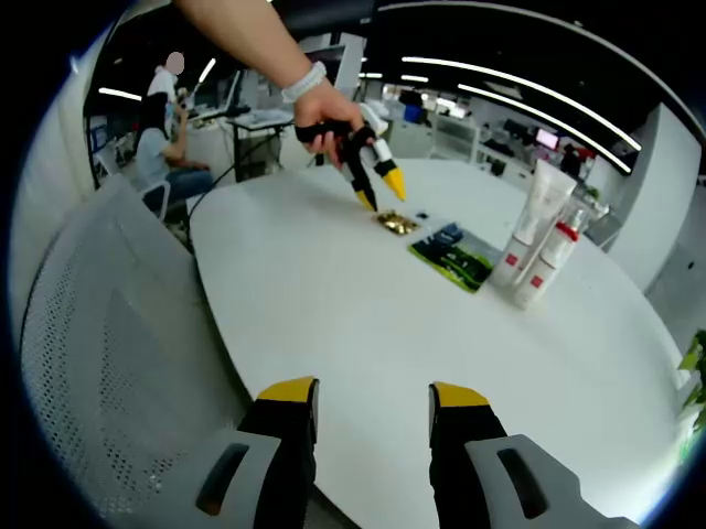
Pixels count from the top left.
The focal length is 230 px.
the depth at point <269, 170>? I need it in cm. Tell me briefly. The camera is separated from point <269, 170> by 174.4 centimeters.
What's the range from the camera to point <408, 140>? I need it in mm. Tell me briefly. Along the camera's viewing axis, point <408, 140> is 2394 millimeters out.
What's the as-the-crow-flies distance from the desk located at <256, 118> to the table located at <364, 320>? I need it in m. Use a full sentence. The actual distance between the desk located at <256, 118> and the table located at <364, 320> is close to 0.648 meters.
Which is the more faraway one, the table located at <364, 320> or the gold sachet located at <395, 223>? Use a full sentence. Measured from the camera, the farther of the table located at <364, 320> and the gold sachet located at <395, 223> is the gold sachet.
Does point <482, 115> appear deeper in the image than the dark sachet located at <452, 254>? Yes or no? yes
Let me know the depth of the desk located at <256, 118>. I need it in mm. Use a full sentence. The desk located at <256, 118> appears at a camera distance of 501 millimeters.
